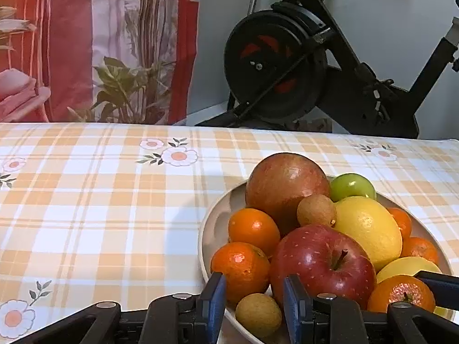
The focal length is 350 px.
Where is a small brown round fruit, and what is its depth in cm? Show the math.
Pixel: (317, 208)
Opposite edges: (297, 209), (335, 210)
Size in the image = √((335 − 297)² + (210 − 209)²) = 38 px
Real size ≈ 2.5 cm
Distance from the camera = focal length × real size / size in the image = 350 × 2.5 / 38 = 23.0 cm
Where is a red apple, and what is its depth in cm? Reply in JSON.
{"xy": [330, 262], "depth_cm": 18.3}
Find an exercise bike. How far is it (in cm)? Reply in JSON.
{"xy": [278, 73], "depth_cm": 127.9}
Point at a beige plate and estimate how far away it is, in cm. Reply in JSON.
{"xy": [214, 229], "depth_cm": 24.4}
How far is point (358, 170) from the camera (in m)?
0.39
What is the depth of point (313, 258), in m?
0.18
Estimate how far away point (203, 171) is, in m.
0.34
